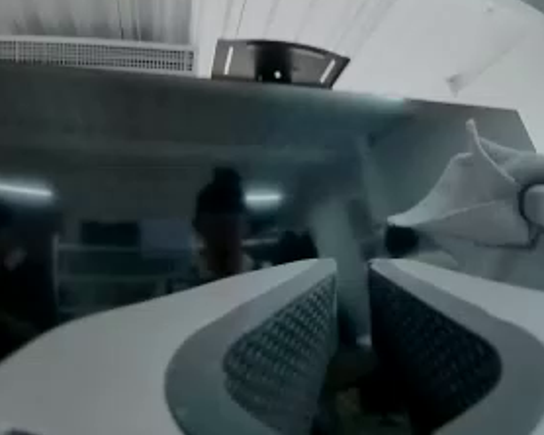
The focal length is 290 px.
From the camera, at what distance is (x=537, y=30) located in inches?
59.32

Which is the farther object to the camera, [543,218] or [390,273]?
[543,218]

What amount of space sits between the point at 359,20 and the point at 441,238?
2087 millimetres

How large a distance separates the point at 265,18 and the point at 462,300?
207.9 centimetres

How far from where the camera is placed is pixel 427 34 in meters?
1.796

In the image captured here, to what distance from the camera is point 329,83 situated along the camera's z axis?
55.8 centimetres

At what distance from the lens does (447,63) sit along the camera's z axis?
7.125ft

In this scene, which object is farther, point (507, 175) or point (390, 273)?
point (507, 175)

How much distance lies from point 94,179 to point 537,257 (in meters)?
0.419

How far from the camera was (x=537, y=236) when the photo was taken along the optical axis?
0.470 ft

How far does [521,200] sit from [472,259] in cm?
5.5

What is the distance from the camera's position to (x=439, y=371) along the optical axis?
0.269 ft

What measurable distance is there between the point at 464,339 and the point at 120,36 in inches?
93.39

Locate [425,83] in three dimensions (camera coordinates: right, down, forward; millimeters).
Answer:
(1551, -1312, 2498)

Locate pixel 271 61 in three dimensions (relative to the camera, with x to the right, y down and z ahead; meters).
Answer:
(-0.013, -0.279, 0.494)

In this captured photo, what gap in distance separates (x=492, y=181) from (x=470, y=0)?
236.0 cm

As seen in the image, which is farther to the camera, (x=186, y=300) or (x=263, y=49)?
(x=263, y=49)

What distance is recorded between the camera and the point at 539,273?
146mm

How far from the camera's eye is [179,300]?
0.090 m

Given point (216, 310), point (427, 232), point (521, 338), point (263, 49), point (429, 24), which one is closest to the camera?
point (521, 338)

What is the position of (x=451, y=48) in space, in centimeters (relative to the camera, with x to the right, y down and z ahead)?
(155.4, -142.6, 195.3)

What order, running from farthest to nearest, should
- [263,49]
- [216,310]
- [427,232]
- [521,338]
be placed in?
1. [263,49]
2. [427,232]
3. [216,310]
4. [521,338]

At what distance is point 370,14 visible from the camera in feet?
5.323
